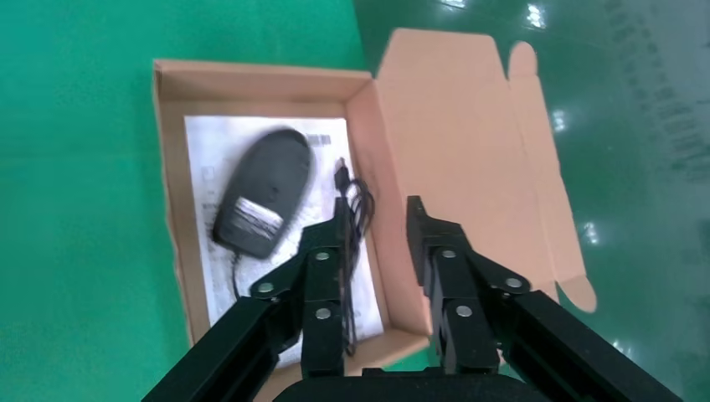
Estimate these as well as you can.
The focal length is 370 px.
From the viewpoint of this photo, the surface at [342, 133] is 36.5 cm away.
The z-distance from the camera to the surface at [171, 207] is 27.1 cm.
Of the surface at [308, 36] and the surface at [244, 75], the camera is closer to the surface at [244, 75].
